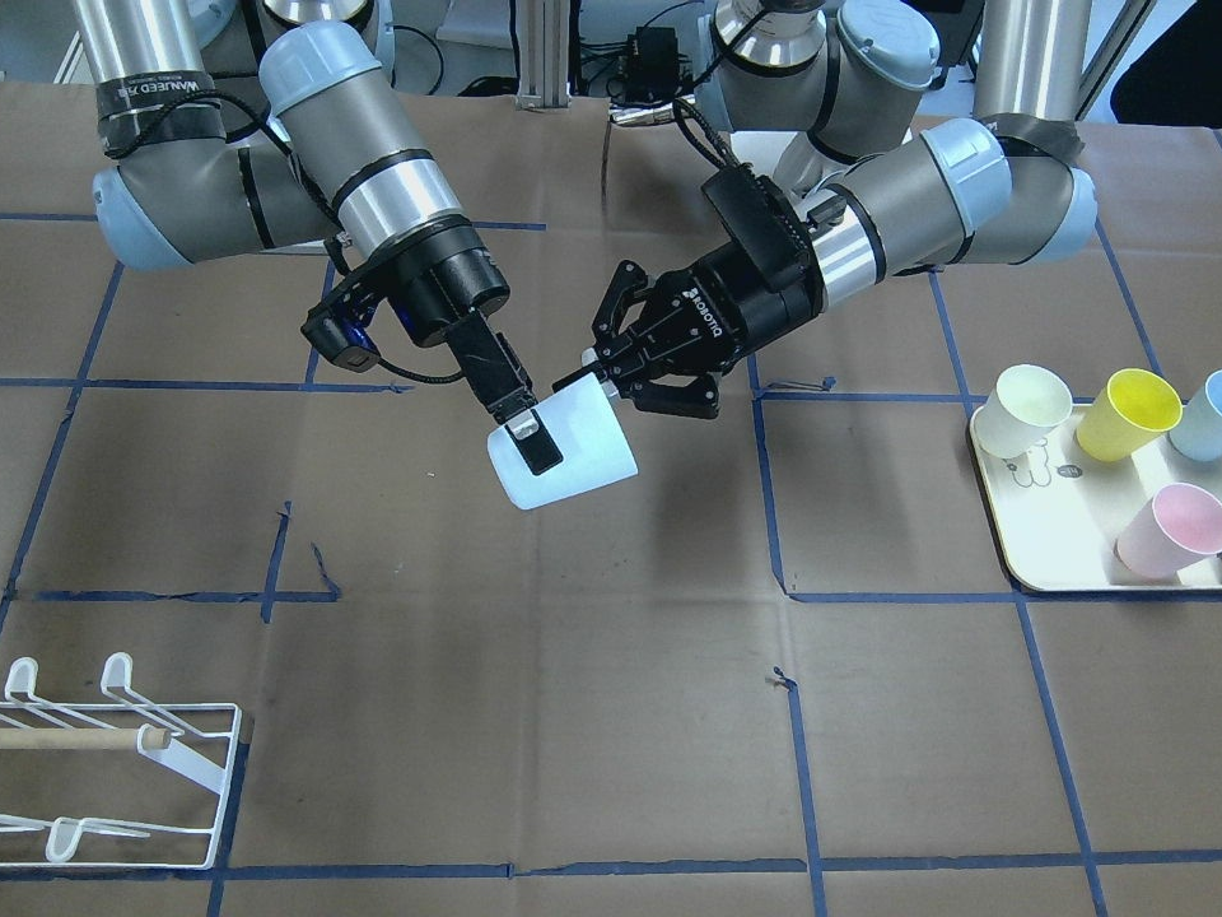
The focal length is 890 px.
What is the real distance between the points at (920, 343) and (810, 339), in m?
0.132
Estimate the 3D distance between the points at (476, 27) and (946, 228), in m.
2.052
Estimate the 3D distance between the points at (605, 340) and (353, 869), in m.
0.480
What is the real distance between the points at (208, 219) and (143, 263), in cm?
6.2
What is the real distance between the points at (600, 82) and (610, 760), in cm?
190.8
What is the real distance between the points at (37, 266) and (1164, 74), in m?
2.561
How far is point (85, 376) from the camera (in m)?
0.950
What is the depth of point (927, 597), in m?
0.871
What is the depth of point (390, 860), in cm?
73.3
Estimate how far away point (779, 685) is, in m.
0.821
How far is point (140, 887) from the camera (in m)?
0.714
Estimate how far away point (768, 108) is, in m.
0.953
